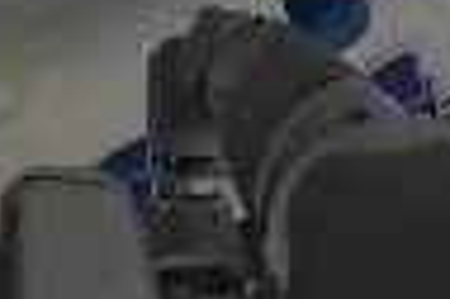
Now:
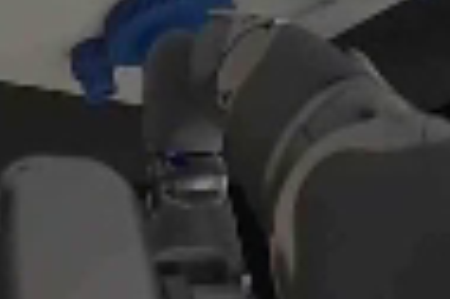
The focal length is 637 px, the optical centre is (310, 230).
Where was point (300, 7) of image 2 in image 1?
hidden
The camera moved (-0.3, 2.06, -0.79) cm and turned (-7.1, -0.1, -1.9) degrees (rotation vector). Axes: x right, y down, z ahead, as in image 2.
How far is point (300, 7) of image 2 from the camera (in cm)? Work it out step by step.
Match in image 1: hidden, so can't triangulate
Depth by eye ≈ 32.9 cm
